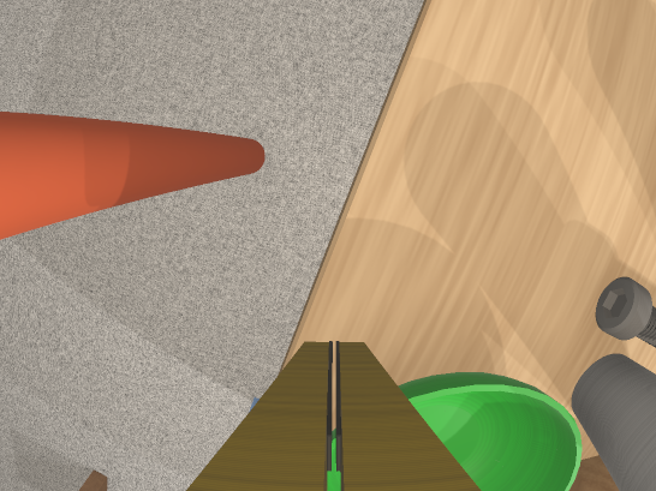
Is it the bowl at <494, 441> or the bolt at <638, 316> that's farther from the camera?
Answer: The bowl.
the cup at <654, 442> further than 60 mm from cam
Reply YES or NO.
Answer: YES.
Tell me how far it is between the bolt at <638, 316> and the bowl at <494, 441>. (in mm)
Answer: 106 mm.
